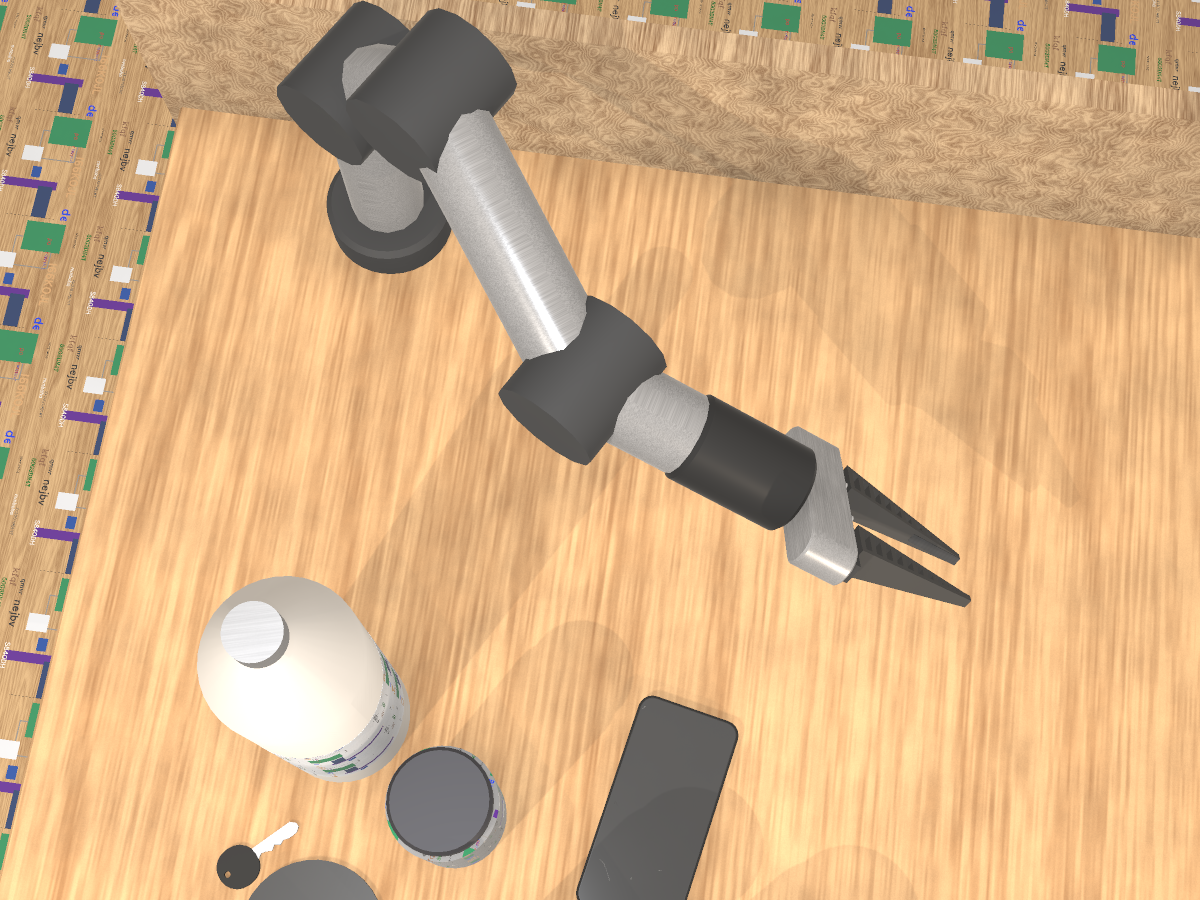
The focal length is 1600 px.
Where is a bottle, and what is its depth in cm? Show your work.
Location: (303, 679)
Opposite edges: (267, 749), (349, 607)
Size in the image = √((349 − 267)² + (749 − 607)²) = 164 px
True size ≈ 8.3 cm
Distance from the camera = focal length × true size ÷ size in the image = 1600 × 8.3 ÷ 164 = 81.0 cm
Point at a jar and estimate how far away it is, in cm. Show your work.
Location: (445, 807)
Opposite edges: (393, 834), (496, 782)
Size in the image = √((496 − 393)² + (834 − 782)²) = 115 px
True size ≈ 6.5 cm
Distance from the camera = focal length × true size ÷ size in the image = 1600 × 6.5 ÷ 115 = 90.4 cm
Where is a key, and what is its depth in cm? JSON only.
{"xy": [248, 858], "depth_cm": 103.1}
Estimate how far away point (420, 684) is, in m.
1.068
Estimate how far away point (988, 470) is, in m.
1.115
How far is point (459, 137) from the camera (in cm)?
88.9
